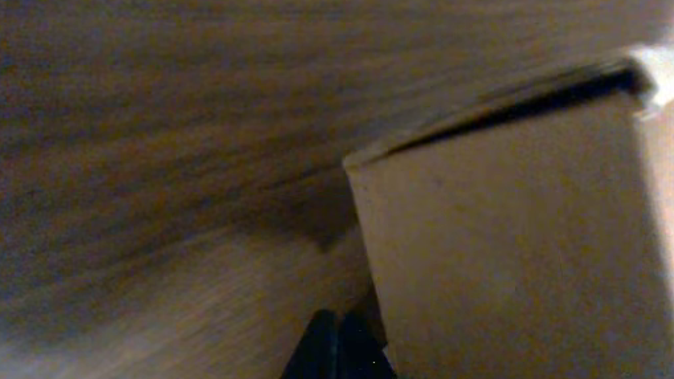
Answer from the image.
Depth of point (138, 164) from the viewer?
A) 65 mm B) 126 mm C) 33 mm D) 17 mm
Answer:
A
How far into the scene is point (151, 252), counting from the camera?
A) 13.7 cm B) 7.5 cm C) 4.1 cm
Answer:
B
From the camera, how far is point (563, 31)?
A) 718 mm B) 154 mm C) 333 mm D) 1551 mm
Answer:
B
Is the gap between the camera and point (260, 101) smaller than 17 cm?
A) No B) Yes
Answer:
B
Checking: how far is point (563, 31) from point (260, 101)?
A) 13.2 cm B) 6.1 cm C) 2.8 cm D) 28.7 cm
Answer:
A
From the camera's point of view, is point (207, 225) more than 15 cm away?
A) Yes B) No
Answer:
B
